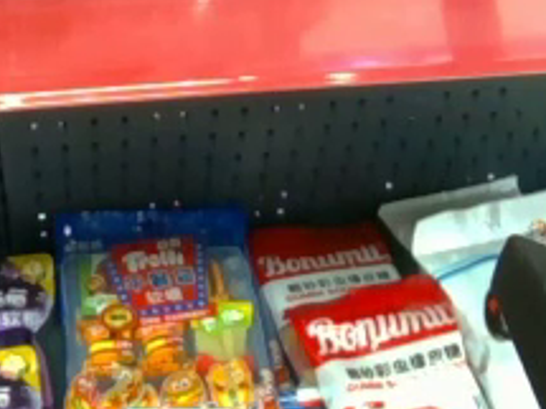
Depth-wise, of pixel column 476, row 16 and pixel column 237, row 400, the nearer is pixel column 476, row 16.
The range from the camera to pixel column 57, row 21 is 26 cm.
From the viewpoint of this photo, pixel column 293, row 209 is 79 cm away.
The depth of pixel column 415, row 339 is 65 cm.
